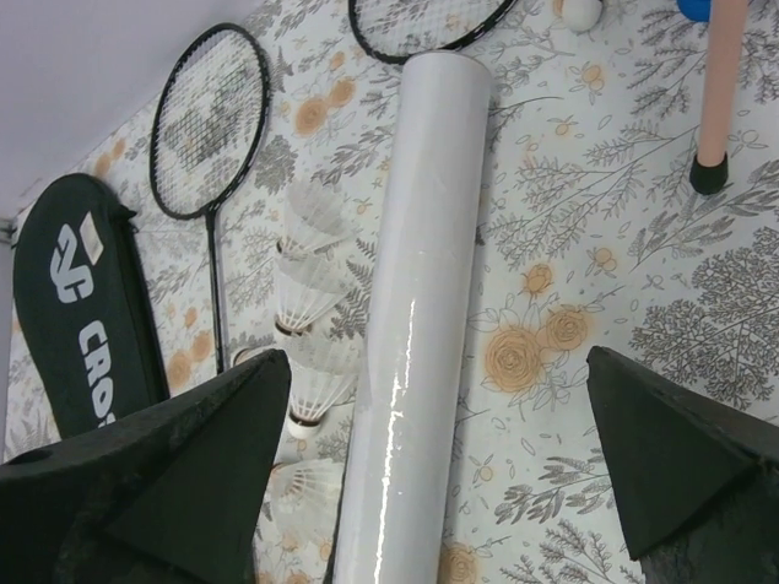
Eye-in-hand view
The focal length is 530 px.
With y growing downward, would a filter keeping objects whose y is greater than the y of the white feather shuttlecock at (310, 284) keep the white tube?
yes
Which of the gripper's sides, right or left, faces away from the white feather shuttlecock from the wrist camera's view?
right
